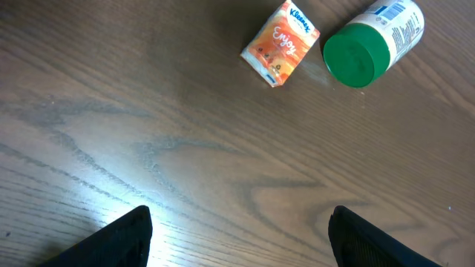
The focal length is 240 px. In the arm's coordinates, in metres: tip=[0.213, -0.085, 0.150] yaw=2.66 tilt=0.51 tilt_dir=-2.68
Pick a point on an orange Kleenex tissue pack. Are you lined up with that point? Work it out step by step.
Orange Kleenex tissue pack: pixel (274, 53)
Spot straight below the gripper: (189, 159)
Error right in the image ≈ 0.080 m
Error up in the image ≈ 0.107 m
Image right, in the arm's axes = (cos(yaw), sin(yaw)) = (cos(2.66), sin(2.66)) = (-0.886, 0.463)
Image up, in the arm's axes = (-sin(yaw), cos(yaw)) = (-0.463, -0.886)
Move = error right × image right + error up × image up = 0.080 × (-0.886, 0.463) + 0.107 × (-0.463, -0.886) = (-0.120, -0.058) m
Target = tip + move = (0.213, -0.085) + (-0.120, -0.058) = (0.093, -0.143) m
Length of the move = √((-0.120)² + (-0.058)²) = 0.133 m
Lined up (within 0.02 m)? 0.133 ≥ 0.02, so no
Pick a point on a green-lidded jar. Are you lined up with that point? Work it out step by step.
Green-lidded jar: pixel (375, 40)
Spot straight below the gripper: (189, 159)
Error right in the image ≈ 0.170 m
Error up in the image ≈ 0.119 m
Image right, in the arm's axes = (cos(yaw), sin(yaw)) = (cos(2.66), sin(2.66)) = (-0.886, 0.463)
Image up, in the arm's axes = (-sin(yaw), cos(yaw)) = (-0.463, -0.886)
Move = error right × image right + error up × image up = 0.170 × (-0.886, 0.463) + 0.119 × (-0.463, -0.886) = (-0.206, -0.027) m
Target = tip + move = (0.213, -0.085) + (-0.206, -0.027) = (0.007, -0.112) m
Length of the move = √((-0.206)² + (-0.027)²) = 0.208 m
Lined up (within 0.02 m)? 0.208 ≥ 0.02, so no
